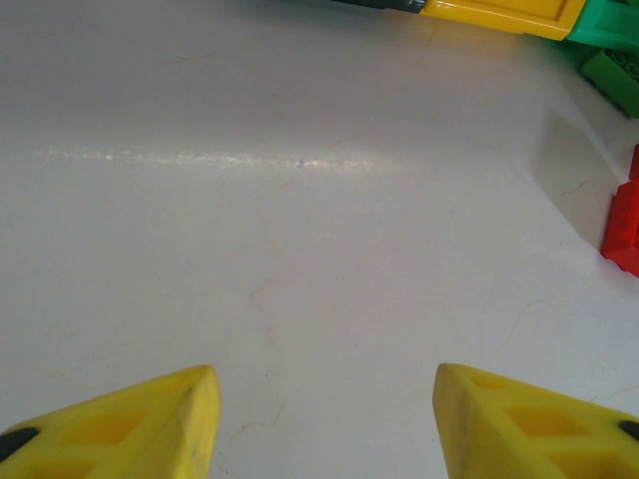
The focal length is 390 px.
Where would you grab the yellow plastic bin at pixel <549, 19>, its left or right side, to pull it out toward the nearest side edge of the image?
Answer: Right
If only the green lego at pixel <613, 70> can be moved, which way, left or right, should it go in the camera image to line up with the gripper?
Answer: Left
